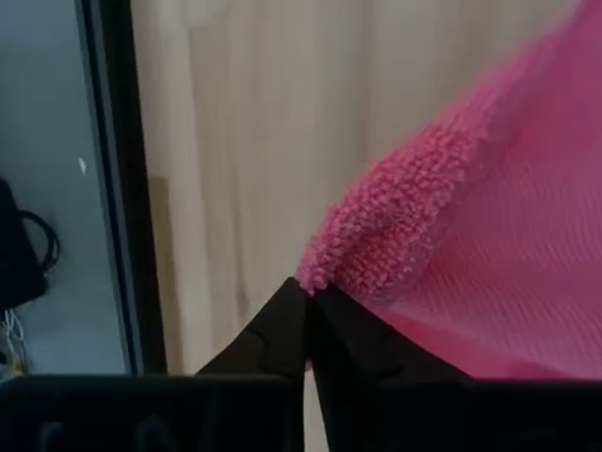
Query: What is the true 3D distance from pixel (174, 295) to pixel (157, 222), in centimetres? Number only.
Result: 4.7
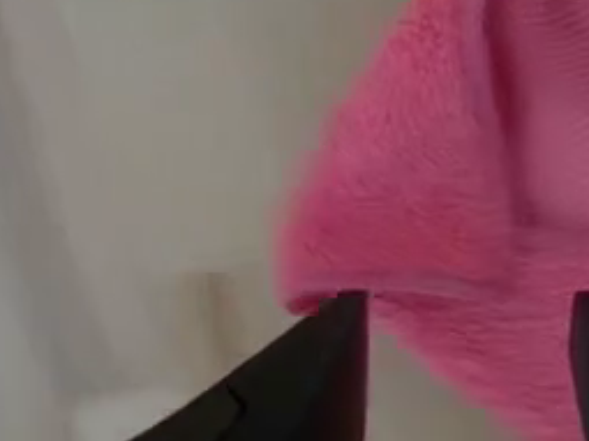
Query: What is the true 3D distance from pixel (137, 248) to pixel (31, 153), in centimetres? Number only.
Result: 4.1
